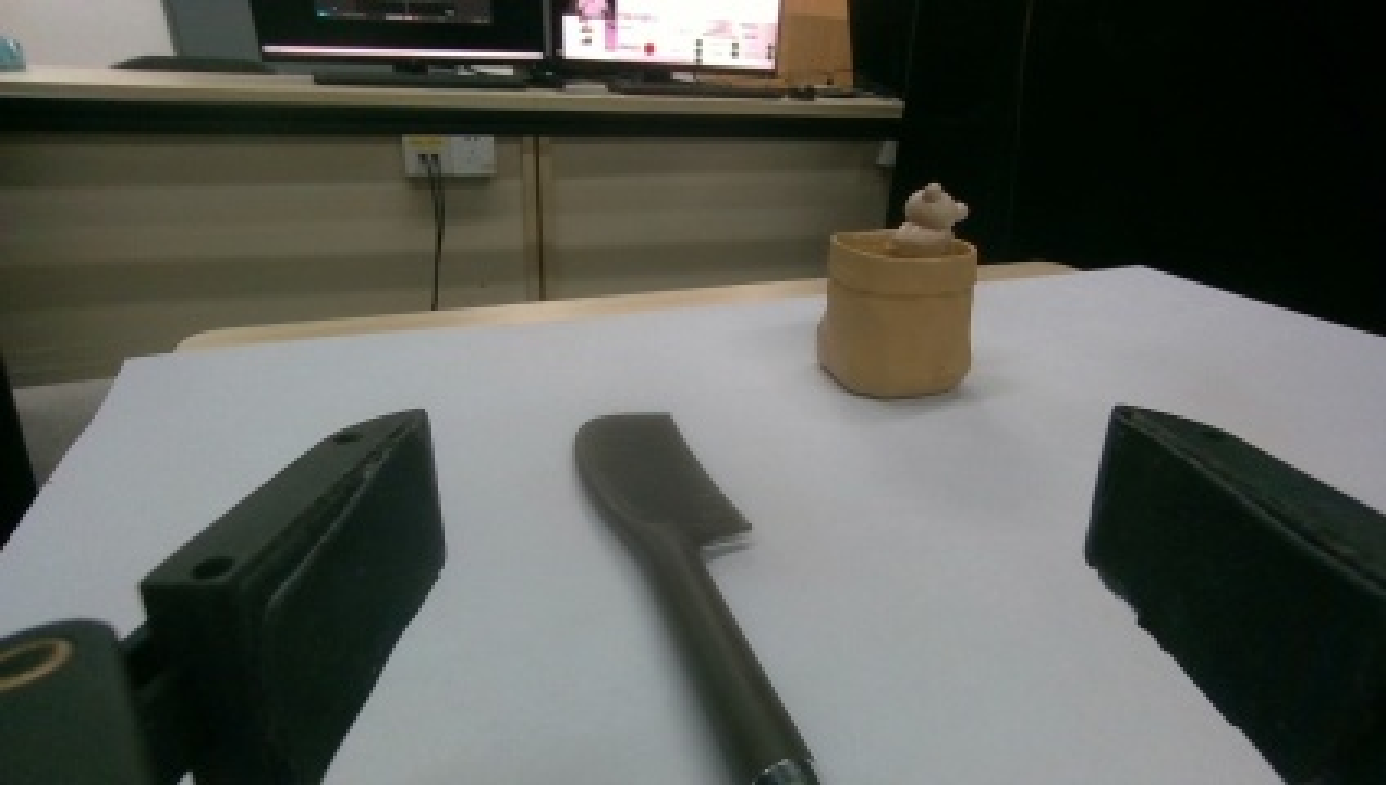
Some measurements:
20 cm wide hole, the cup @ x=897, y=309 pass or not
yes

Q: distance between the comb @ x=681, y=541 and the cup @ x=897, y=309, in cm? Round it. Just the number.
18

Distance of the cup @ x=897, y=309 from the lens, in cm? Round it. Just the number.
36

